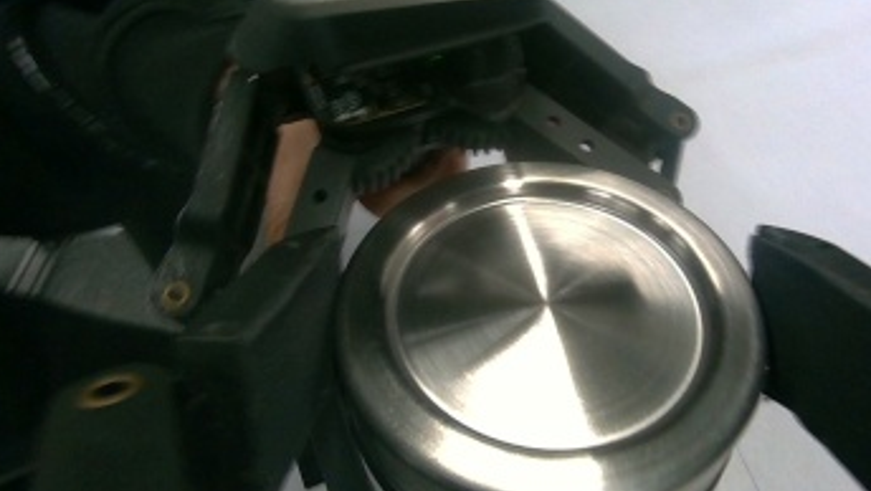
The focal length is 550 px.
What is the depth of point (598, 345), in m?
0.079
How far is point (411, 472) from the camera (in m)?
0.069
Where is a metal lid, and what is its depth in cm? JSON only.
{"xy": [550, 335], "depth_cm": 7.9}
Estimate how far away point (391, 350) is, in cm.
7.8
